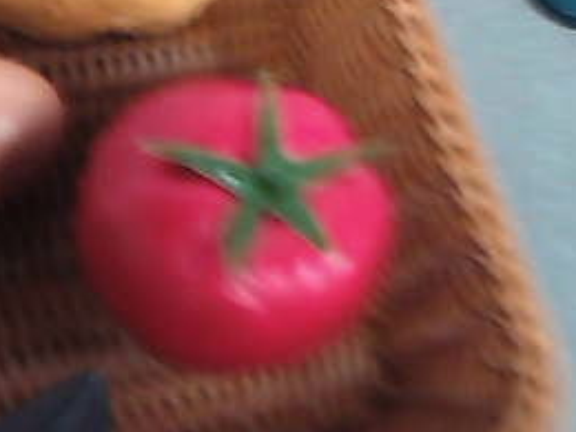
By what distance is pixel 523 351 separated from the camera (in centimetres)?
26.4

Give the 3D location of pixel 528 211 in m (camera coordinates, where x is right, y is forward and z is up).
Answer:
(0.084, 0.349, 0.001)

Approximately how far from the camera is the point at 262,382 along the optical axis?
0.310m

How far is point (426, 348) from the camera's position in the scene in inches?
11.65

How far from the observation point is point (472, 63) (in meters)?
0.367

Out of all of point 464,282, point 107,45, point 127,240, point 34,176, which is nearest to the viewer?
point 127,240

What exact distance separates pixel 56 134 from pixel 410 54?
104mm

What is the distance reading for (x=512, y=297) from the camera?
268 millimetres

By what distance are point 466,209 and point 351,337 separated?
0.063 meters

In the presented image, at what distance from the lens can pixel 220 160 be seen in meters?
0.255

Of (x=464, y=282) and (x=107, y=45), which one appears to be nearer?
(x=464, y=282)

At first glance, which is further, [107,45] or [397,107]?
[107,45]

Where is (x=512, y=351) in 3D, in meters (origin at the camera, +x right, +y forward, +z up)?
(0.060, 0.266, -0.036)

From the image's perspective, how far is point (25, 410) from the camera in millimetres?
117

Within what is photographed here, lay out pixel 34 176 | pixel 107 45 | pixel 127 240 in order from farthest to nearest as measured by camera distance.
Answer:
1. pixel 107 45
2. pixel 34 176
3. pixel 127 240

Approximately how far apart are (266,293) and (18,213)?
10.3 centimetres

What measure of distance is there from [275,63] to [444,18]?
71 mm

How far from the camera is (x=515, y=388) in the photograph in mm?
262

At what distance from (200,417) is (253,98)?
97 mm

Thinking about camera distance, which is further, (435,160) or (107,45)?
(107,45)

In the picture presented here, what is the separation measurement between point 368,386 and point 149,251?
93 millimetres

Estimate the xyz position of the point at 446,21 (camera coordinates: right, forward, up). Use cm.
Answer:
(5.9, 37.2, 7.4)

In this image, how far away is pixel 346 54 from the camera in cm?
32.1
